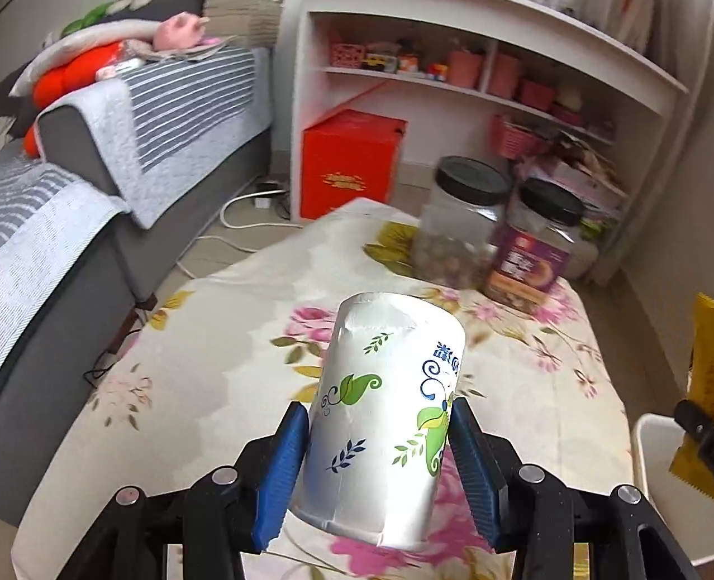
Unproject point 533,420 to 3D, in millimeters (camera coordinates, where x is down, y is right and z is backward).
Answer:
(140, 193, -320)

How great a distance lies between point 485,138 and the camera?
1.135m

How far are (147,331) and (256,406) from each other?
0.593 feet

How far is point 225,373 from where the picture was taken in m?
0.338

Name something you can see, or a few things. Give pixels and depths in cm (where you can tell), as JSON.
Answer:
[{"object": "flowered table", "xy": [229, 358], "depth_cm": 35.2}, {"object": "sofa", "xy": [77, 178]}, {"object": "upside-down paper cup", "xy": [385, 430], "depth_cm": 8.8}]

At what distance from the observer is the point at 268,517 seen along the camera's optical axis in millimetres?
63

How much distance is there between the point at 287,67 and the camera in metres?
1.022

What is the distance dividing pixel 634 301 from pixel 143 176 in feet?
4.425

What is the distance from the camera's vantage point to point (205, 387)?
0.322 metres

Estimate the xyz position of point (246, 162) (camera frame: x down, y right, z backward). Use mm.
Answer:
(-428, -369, -1046)

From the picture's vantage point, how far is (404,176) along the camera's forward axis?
1296 mm

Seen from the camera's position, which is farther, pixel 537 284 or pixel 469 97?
pixel 469 97

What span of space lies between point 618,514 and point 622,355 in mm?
994

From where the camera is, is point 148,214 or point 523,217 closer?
point 523,217

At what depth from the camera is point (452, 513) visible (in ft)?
0.807

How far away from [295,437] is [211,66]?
894mm

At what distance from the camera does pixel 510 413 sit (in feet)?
1.070

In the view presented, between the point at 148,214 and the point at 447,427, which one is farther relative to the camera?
the point at 148,214
